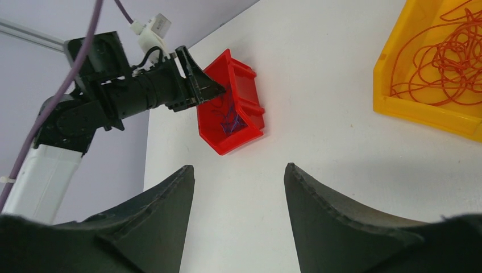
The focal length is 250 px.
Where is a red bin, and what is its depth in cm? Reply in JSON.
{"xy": [229, 115], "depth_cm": 51.2}
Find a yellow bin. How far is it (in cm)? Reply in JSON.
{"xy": [454, 118], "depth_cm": 25.2}
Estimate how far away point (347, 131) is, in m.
0.373
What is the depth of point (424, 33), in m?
0.305
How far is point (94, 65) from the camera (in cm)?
31.9
